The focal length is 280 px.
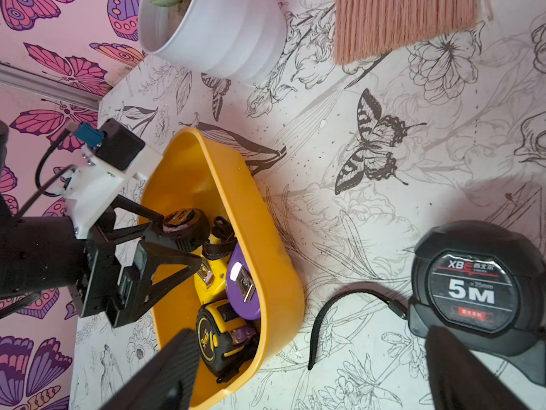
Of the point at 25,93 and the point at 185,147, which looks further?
the point at 25,93

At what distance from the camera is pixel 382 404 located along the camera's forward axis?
20.9cm

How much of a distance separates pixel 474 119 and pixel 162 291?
0.286 metres

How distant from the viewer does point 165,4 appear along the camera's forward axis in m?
0.264

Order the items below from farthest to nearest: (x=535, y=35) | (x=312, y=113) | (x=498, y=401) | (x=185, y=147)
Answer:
1. (x=185, y=147)
2. (x=312, y=113)
3. (x=535, y=35)
4. (x=498, y=401)

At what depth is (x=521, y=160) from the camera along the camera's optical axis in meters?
0.153

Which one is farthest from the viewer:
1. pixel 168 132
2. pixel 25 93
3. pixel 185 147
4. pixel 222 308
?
pixel 25 93

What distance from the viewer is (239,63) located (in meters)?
0.289

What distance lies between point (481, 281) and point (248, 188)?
0.707ft

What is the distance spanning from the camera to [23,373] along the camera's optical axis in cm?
71.7

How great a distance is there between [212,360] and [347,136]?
9.43 inches

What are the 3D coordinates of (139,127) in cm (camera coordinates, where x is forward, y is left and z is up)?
(58.8, 25.7, 14.5)

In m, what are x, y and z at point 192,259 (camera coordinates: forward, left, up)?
(0.293, 0.076, -0.049)

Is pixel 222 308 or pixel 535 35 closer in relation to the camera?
pixel 535 35

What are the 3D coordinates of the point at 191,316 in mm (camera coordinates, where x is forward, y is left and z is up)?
(343, 89, -117)

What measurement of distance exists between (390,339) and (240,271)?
14.5cm

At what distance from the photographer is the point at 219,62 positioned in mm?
282

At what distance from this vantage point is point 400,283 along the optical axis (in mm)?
204

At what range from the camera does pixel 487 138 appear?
0.546 feet

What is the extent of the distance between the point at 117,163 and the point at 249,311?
16.3 cm

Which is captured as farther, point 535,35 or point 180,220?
point 180,220

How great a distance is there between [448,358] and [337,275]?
6.48 inches

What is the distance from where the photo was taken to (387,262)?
0.696 ft
